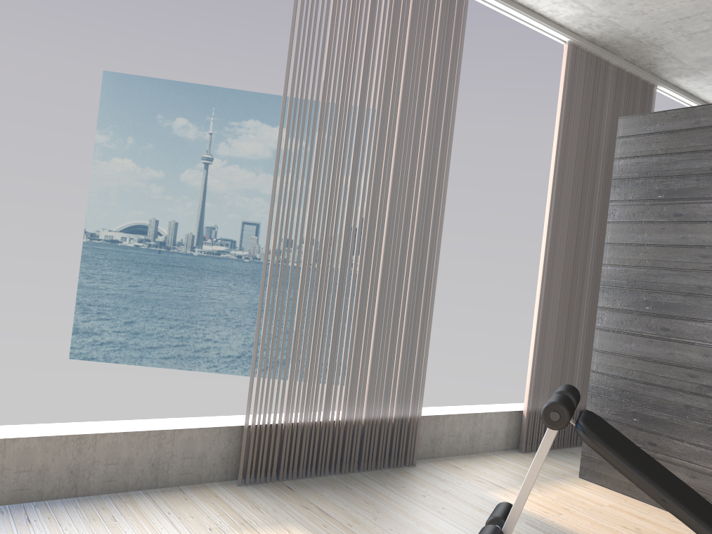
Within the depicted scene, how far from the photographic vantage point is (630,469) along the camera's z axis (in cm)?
172

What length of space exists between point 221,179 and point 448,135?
29.9 meters

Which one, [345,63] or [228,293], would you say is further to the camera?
[228,293]

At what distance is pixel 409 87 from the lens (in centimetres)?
335

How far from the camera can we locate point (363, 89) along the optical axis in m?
3.17

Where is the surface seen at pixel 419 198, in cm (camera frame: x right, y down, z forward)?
(35, -38, 346)

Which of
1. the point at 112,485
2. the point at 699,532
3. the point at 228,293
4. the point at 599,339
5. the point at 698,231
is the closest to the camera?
the point at 699,532

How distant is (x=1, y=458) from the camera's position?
7.84 ft

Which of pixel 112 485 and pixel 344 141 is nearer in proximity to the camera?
pixel 112 485

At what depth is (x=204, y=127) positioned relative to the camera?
32105 millimetres

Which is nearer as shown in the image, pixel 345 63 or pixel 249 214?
pixel 345 63

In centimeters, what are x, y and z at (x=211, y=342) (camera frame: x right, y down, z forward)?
(-748, 392, 3216)

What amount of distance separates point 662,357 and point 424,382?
4.21 ft

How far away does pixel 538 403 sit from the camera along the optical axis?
164 inches

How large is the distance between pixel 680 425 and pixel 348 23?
2.66 m

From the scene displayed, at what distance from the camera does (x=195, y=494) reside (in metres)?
2.73

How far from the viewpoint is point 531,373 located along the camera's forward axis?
409 cm

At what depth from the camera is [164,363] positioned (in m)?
31.9

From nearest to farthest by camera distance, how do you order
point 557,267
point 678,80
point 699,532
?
1. point 699,532
2. point 557,267
3. point 678,80

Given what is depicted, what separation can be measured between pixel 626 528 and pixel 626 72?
3.13 metres

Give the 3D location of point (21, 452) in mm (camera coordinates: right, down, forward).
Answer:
(-1306, 721, 2431)

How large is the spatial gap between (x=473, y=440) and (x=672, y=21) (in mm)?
2816

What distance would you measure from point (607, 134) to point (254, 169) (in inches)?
1146
